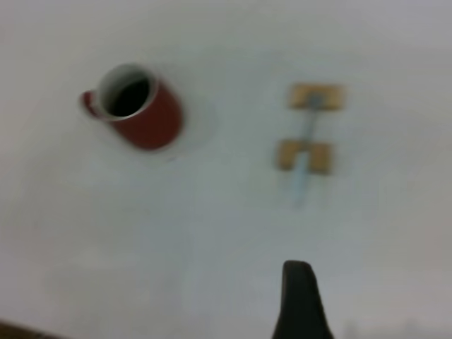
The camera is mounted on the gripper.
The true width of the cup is 80mm.
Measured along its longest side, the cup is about 114mm.
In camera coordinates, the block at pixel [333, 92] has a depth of 531mm.
